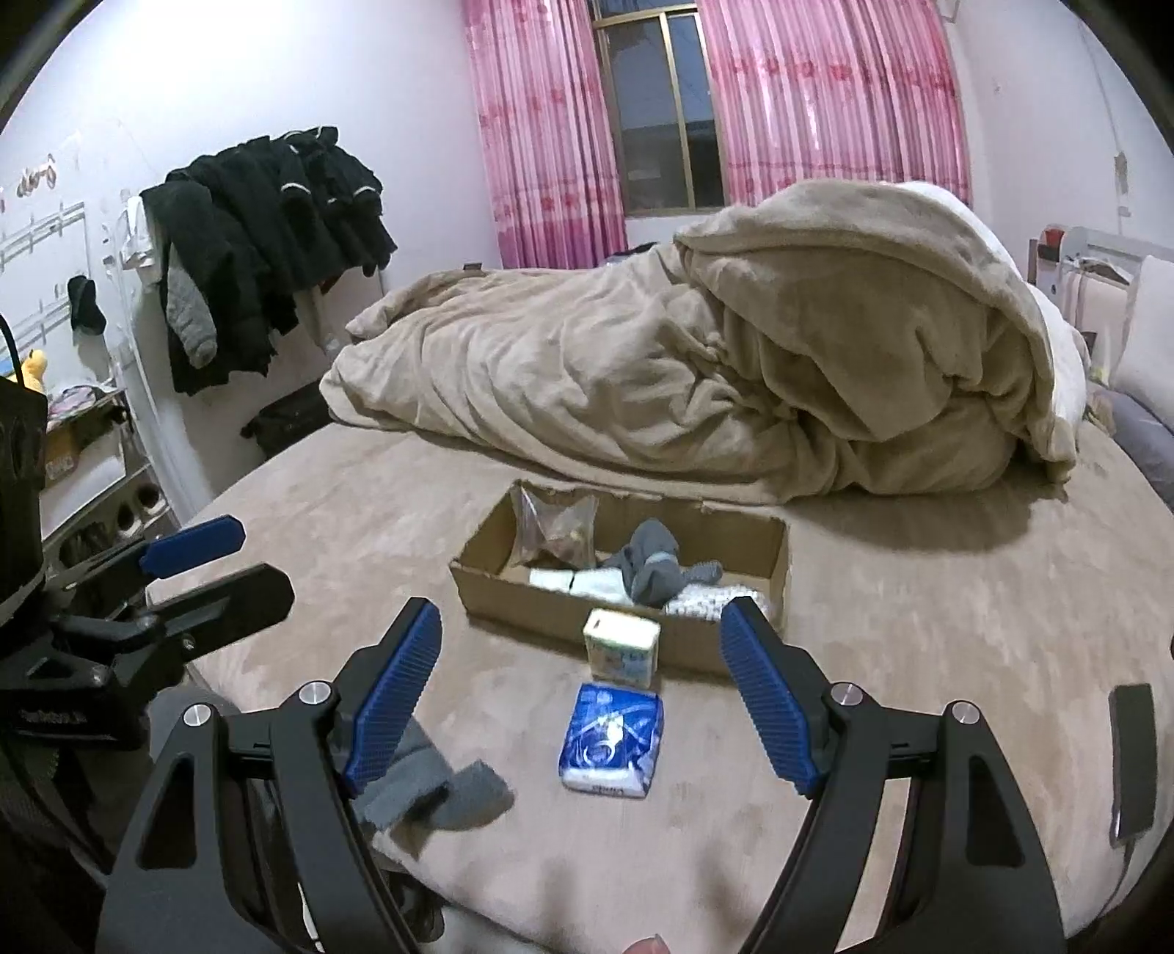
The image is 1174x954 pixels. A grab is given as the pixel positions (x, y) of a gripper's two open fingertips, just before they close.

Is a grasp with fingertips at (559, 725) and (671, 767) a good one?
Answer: Yes

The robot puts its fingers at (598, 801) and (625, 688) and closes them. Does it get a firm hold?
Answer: No

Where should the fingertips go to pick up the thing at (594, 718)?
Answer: [[555, 733], [675, 749]]

